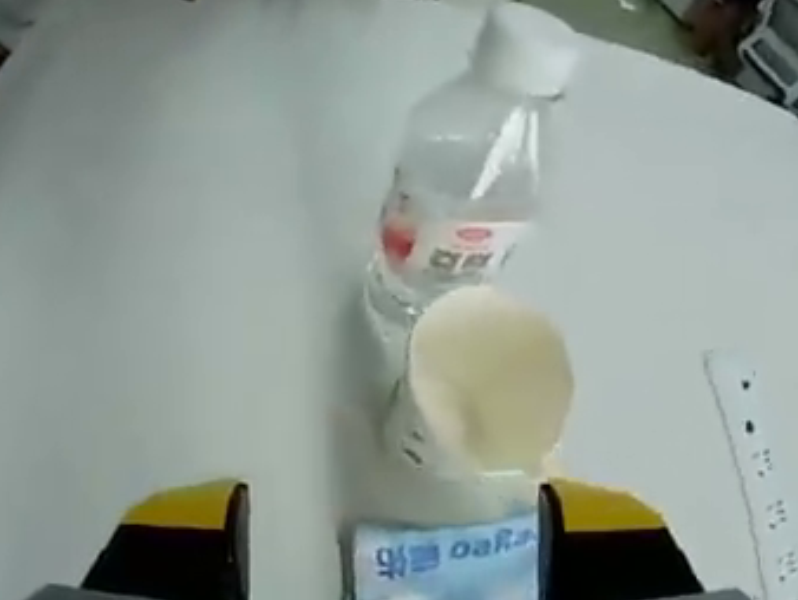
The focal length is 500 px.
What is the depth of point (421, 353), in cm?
17.6
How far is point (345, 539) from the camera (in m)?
0.20
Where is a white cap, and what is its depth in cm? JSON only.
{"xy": [527, 48], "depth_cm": 13.2}
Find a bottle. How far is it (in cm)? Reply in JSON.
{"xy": [463, 197], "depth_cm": 16.8}
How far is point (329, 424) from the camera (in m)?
0.23
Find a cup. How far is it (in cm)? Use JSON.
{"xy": [459, 372], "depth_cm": 17.7}
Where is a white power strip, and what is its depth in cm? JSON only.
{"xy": [730, 374], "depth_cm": 29.6}
